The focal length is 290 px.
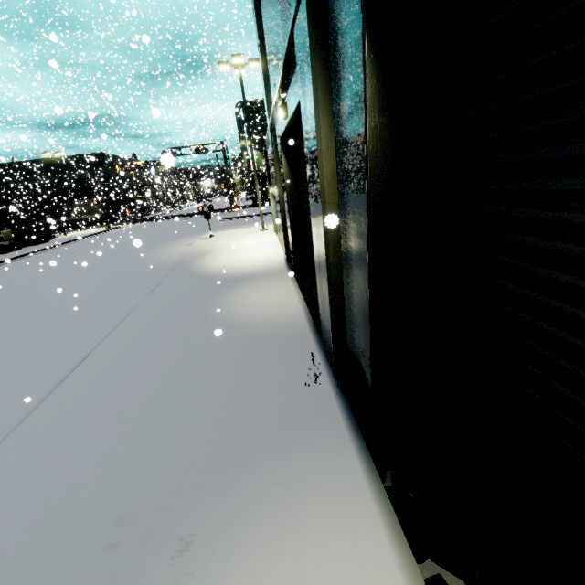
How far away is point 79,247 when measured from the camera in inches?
1038

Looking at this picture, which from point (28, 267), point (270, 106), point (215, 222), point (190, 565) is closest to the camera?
point (190, 565)

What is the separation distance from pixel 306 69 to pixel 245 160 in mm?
51642

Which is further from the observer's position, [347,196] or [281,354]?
[281,354]

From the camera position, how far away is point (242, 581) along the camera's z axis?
2.41 metres

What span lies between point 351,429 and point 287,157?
28.9 ft

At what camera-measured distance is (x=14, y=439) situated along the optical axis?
14.0 feet

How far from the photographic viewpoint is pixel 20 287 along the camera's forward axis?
14.4 metres

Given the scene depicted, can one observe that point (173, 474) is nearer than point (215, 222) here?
Yes

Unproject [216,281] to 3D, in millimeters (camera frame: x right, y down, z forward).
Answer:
(-2760, -413, 10578)

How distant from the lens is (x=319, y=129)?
3.41 m

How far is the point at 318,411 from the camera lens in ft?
13.3

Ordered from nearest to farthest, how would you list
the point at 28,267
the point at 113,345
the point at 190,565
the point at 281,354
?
the point at 190,565
the point at 281,354
the point at 113,345
the point at 28,267

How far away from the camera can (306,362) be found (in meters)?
5.17

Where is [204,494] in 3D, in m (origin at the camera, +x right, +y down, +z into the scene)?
(-0.95, 2.16, 3.14)

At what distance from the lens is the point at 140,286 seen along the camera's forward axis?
1205 cm

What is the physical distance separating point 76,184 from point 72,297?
1911 inches

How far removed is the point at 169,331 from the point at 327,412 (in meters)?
4.66

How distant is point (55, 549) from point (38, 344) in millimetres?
6956

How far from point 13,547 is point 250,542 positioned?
7.74 ft

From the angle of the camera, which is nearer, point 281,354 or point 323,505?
point 323,505

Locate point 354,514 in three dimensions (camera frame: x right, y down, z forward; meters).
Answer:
(0.59, 2.11, 2.78)

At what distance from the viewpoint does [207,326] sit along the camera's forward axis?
7059 mm
